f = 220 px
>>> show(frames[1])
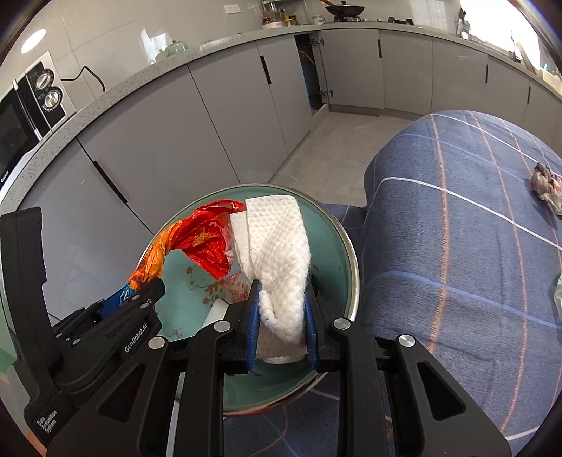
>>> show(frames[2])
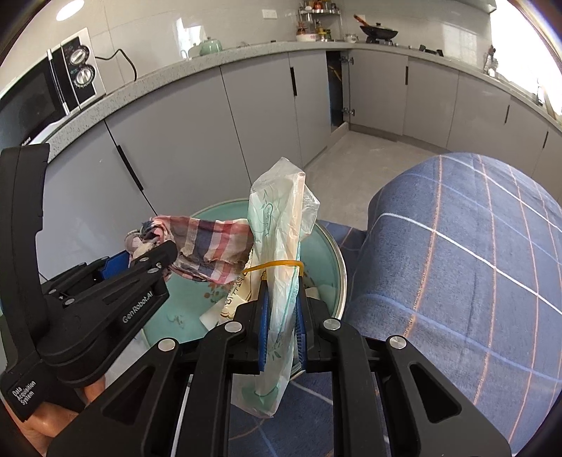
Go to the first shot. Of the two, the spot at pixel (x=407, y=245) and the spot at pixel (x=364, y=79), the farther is the spot at pixel (x=364, y=79).
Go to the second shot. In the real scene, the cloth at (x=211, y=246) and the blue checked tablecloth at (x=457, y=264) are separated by 0.23m, point to point.
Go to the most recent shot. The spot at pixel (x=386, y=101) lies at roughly 1.27m from the camera.
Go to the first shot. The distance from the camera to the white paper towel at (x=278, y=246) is 0.14m.
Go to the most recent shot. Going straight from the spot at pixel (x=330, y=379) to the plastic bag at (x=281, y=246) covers 0.11m.
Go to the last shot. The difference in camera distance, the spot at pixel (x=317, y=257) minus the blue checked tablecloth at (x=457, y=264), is 0.08m.
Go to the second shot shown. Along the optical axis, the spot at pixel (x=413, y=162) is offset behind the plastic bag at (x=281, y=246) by 1.19m.
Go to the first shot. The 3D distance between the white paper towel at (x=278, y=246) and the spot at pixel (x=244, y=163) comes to 0.80m.
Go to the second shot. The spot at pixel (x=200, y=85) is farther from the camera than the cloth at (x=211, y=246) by 0.33m.
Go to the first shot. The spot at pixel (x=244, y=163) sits 0.87m from the camera.
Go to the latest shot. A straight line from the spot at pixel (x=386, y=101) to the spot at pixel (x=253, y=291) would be 1.74m long.
